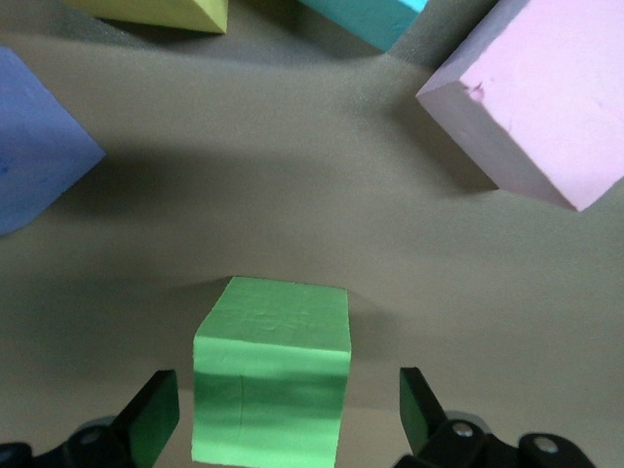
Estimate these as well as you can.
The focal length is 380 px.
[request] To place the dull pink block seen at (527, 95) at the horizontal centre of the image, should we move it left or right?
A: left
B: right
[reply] A
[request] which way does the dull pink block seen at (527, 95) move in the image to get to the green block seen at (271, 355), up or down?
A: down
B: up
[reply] A
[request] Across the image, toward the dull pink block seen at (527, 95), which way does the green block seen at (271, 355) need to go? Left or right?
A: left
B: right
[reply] B
